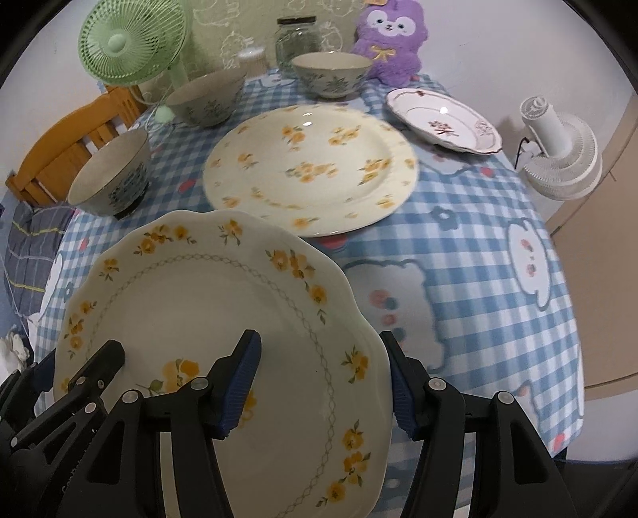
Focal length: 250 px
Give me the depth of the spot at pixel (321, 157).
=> Around 24.3 centimeters.
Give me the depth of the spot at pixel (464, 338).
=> Around 16.4 centimeters.
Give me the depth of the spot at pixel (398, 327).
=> Around 17.1 centimeters.
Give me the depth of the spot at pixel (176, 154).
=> Around 27.7 centimeters.
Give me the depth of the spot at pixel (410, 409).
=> Around 6.7 centimeters.
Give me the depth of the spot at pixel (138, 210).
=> Around 23.5 centimeters.
